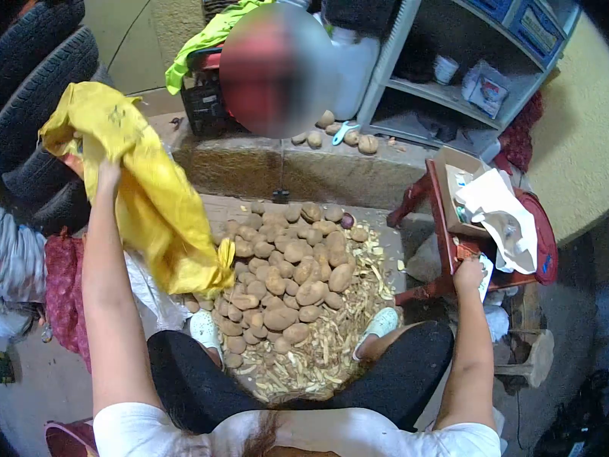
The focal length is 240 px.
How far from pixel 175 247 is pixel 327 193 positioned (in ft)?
2.091

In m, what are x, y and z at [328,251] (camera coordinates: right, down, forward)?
(0.086, 0.084, 0.836)

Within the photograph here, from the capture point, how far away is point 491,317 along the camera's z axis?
899 millimetres

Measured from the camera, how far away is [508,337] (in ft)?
2.821

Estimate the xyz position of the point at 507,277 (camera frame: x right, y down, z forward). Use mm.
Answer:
(788, 184, 636)

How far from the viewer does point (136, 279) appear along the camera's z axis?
0.617m

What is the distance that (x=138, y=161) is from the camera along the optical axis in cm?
39.8

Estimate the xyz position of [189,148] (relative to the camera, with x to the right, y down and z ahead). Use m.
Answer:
(-0.399, -0.280, 0.714)

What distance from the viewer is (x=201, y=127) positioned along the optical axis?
0.676 m

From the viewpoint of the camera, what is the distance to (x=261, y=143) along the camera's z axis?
2.395 feet

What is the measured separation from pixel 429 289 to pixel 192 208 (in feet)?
2.359

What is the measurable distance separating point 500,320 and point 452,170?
0.938 m

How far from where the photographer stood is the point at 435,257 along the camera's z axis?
2.909ft

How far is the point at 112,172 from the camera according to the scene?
0.322 metres

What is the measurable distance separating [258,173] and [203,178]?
0.226 m

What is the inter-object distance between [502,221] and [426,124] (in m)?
0.482

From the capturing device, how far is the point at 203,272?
62.8 centimetres
